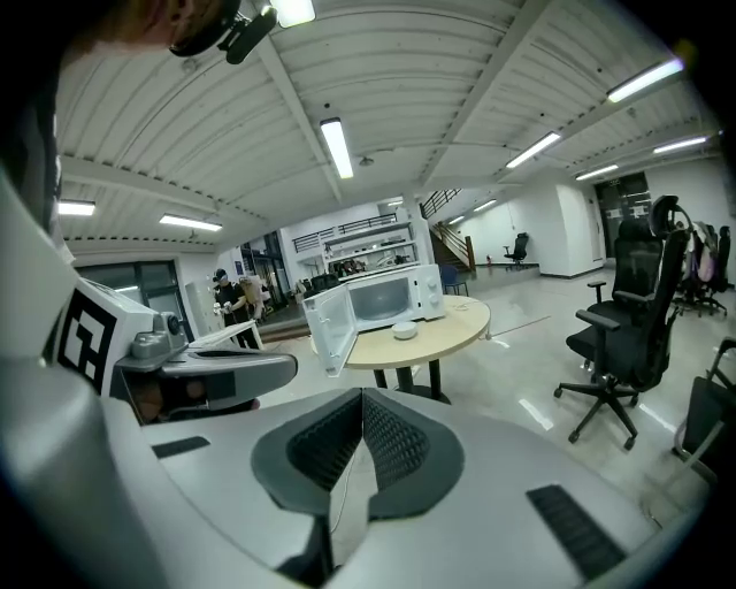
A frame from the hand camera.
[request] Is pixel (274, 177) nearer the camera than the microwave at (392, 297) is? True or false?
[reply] False.
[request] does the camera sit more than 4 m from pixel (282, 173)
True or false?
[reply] False.
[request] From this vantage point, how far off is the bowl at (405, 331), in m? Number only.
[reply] 0.67
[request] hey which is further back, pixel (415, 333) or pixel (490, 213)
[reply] pixel (490, 213)
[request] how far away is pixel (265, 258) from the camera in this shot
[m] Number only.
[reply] 4.87
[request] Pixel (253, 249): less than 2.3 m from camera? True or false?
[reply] False.
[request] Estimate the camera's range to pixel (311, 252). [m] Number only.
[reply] 4.65
